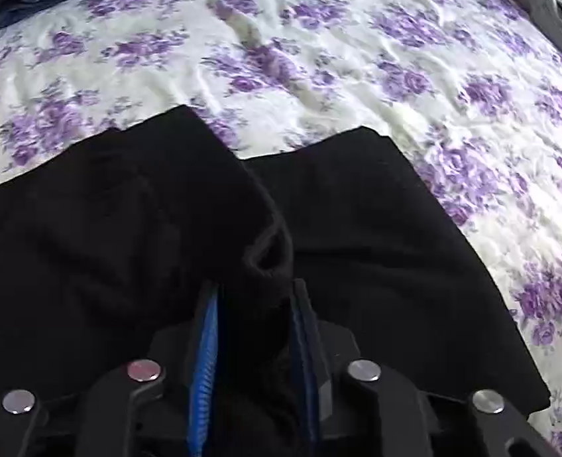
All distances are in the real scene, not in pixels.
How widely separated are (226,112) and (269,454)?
19.8 cm

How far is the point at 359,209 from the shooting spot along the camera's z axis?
20.0 cm

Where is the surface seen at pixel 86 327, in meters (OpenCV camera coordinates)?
(-0.079, 0.042, 0.151)

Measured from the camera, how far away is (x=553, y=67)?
0.312m

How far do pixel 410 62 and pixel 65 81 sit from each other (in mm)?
268

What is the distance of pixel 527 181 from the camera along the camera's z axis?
24.3 centimetres

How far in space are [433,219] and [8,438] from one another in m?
0.198

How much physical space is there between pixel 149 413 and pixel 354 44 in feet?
1.007

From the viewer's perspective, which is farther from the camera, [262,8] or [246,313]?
[262,8]

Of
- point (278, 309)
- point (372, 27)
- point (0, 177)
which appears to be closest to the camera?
point (278, 309)

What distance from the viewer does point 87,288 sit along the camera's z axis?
157mm

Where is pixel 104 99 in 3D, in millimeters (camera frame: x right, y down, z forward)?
(-120, -86, 249)

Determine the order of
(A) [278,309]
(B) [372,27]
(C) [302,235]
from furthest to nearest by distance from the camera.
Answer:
(B) [372,27] > (C) [302,235] > (A) [278,309]

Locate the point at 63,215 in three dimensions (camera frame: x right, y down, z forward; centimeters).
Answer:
(-9.9, -0.5, 16.8)

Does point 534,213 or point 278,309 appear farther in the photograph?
point 534,213

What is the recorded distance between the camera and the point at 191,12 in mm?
306

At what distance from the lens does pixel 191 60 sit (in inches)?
10.71

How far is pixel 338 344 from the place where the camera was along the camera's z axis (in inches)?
3.47

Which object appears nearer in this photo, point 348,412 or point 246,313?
point 348,412

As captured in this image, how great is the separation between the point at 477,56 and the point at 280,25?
0.174 m

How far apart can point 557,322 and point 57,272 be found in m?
0.263

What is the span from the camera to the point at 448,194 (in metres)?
0.235

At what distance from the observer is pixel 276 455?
123mm
